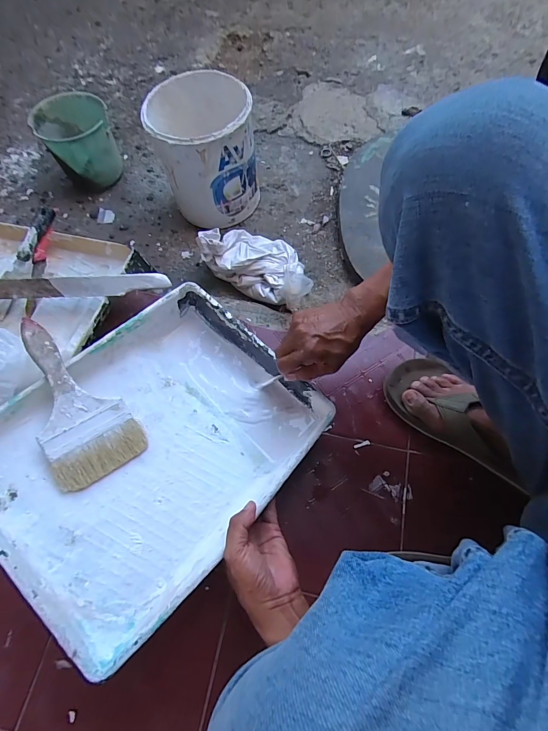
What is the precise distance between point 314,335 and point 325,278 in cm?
31.5

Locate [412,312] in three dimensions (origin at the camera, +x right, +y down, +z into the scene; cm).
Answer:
(9.1, -3.5, 22.7)

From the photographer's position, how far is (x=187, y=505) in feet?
1.299

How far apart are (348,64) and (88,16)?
2.605 feet

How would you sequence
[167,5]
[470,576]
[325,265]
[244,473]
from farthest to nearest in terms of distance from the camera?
[167,5], [325,265], [244,473], [470,576]

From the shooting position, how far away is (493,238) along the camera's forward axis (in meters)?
0.182

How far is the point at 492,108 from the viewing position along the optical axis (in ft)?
0.548

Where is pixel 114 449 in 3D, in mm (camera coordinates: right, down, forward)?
(-184, 97, 397)

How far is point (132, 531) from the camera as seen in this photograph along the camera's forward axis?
373 millimetres

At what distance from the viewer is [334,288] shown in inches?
25.12

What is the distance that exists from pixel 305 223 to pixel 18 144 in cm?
71.4

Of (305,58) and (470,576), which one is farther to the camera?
(305,58)

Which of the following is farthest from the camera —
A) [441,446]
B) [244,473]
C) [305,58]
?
[305,58]

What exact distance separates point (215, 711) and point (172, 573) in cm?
23.7

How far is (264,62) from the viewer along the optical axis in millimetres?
916

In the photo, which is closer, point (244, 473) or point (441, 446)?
point (244, 473)

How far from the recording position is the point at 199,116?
63.3 centimetres

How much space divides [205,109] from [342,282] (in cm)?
40.2

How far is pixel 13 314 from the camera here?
57.7 centimetres

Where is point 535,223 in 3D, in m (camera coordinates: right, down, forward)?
(0.132, -0.072, 0.174)

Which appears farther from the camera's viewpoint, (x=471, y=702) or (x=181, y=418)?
(x=181, y=418)

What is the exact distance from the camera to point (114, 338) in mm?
439

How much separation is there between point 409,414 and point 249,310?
303 millimetres
